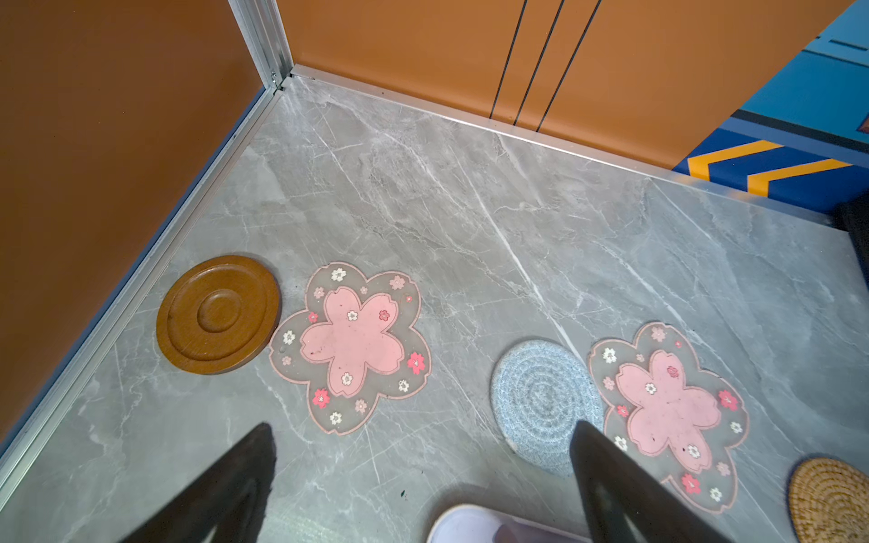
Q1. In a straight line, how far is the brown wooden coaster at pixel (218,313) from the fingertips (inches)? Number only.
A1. 11.3

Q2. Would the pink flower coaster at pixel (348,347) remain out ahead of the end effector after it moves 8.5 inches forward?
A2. no

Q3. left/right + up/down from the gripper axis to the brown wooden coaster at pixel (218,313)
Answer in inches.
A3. left 7.8, then down 3.3

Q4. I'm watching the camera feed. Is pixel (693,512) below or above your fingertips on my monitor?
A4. below

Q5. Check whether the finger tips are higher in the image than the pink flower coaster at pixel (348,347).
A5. no

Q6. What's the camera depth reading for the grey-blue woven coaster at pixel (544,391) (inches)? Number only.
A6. 11.4

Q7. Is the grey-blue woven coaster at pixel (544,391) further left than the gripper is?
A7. no

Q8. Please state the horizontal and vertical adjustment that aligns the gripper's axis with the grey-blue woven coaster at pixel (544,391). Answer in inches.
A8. right 4.6, then down 5.6

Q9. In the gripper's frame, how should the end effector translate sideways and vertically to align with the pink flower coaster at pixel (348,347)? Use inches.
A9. left 2.8, then down 4.4

